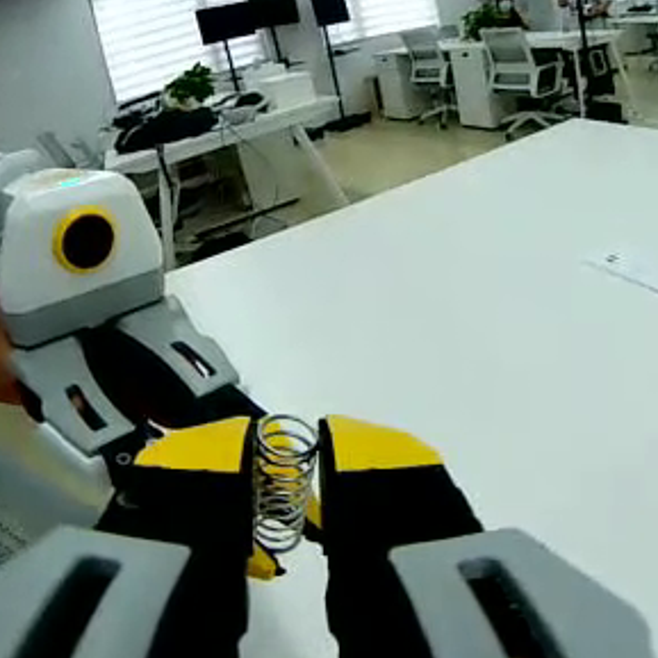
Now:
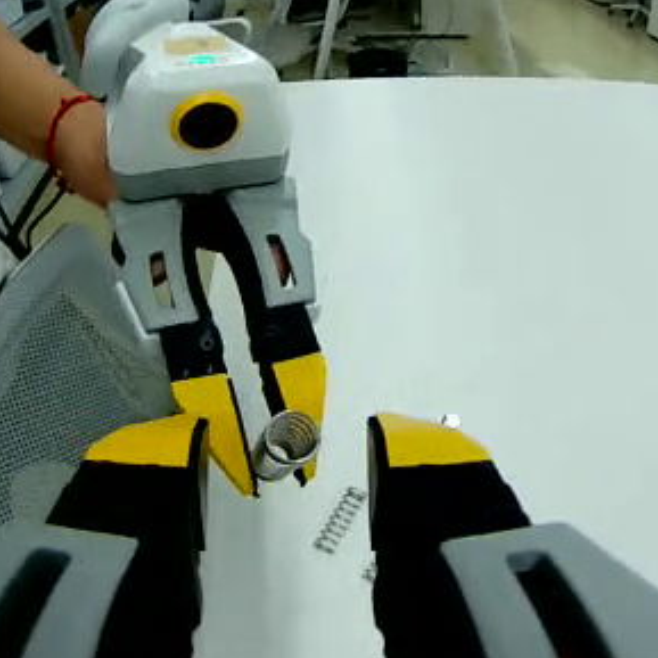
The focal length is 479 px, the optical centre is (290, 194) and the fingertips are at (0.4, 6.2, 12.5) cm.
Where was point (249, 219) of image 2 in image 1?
[148, 337]
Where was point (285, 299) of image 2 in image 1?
[212, 386]
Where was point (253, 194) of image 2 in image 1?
[144, 316]
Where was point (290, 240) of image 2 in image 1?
[194, 342]
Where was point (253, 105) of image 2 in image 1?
[124, 215]
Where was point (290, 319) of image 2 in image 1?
[224, 399]
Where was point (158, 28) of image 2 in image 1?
[21, 177]
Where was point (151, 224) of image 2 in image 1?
[56, 363]
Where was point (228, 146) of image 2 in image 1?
[110, 262]
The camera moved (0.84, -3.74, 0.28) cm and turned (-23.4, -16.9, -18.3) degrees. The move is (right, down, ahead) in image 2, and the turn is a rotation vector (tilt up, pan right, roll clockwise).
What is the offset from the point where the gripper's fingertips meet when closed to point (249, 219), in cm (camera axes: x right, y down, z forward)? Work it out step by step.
Same point in image 1: (148, 337)
Lens distortion: too large to triangulate
Estimated depth ≈ 20.7 cm
Right of the camera = (x - centre x) · depth / focal length = (249 - 290) · 20.7 / 479 = -1.8 cm
Down from the camera = (y - centre y) · depth / focal length = (219 - 194) · 20.7 / 479 = 1.1 cm
From the fingertips = (right, down, depth) - fingertips = (-1.8, 1.1, 20.7) - (0.4, 6.2, 12.5) = (-2.2, -5.1, 8.2) cm
Between the fingers? no
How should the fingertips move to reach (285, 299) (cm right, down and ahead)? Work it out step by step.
Same point in image 1: (212, 386)
Lens distortion: too large to triangulate
Estimated depth ≈ 18.8 cm
Right of the camera = (x - centre x) · depth / focal length = (285 - 290) · 18.8 / 479 = -0.2 cm
Down from the camera = (y - centre y) · depth / focal length = (299 - 194) · 18.8 / 479 = 4.1 cm
From the fingertips = (right, down, depth) - fingertips = (-0.2, 4.1, 18.8) - (0.4, 6.2, 12.5) = (-0.6, -2.1, 6.3) cm
Between the fingers? no
